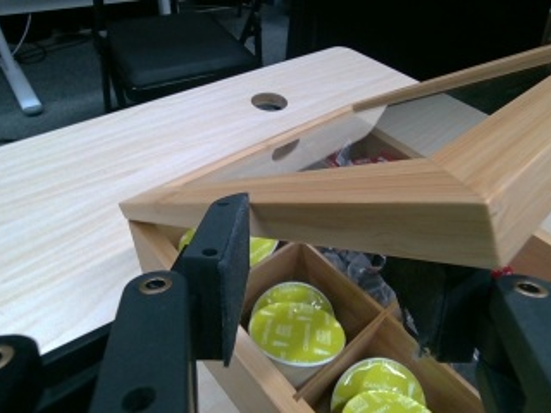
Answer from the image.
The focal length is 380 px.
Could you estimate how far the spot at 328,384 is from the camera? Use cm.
20.3 centimetres

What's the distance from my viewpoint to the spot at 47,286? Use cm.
28.8 centimetres

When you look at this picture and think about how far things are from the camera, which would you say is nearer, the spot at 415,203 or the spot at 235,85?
the spot at 415,203

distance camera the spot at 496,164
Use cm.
7.5 centimetres

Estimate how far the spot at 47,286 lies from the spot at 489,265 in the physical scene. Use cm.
31.0 centimetres

